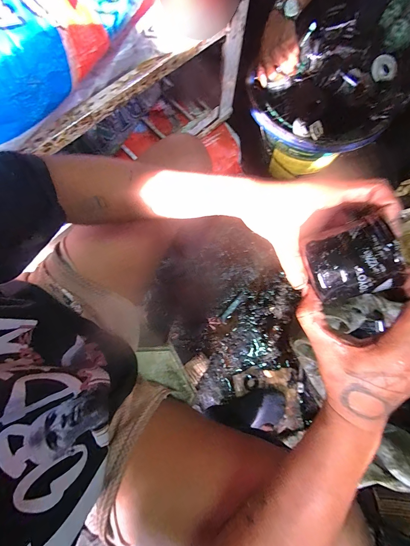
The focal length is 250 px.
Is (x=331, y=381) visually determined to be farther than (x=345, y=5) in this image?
No

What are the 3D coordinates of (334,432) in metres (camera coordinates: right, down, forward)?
(0.112, 0.138, 0.223)

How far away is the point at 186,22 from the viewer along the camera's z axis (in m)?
0.441

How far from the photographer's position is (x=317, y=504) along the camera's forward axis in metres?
0.214

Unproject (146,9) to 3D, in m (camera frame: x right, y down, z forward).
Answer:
(-0.089, -0.402, 0.371)

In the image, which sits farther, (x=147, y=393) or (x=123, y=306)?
(x=123, y=306)

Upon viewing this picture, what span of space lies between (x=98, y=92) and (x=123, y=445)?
1.874 ft

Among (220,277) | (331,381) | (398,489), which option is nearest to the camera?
(331,381)

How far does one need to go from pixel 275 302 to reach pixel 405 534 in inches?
22.15

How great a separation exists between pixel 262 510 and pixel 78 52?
611mm

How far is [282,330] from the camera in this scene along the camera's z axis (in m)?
0.844

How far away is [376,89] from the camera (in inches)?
23.73

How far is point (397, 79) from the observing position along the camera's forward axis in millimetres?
584

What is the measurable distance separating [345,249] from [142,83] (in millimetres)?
516

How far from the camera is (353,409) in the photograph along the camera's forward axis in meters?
0.215

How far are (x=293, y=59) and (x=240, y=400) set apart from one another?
2.980 ft

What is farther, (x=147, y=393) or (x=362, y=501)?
(x=362, y=501)

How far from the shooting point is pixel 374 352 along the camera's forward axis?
0.633 feet

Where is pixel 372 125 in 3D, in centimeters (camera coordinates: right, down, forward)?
(44.5, -39.0, 64.0)

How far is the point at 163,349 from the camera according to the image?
57.2cm

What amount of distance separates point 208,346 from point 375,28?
0.926 m

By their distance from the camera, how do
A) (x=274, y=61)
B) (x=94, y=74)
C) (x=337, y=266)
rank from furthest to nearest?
(x=274, y=61), (x=94, y=74), (x=337, y=266)

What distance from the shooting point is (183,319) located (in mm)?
837
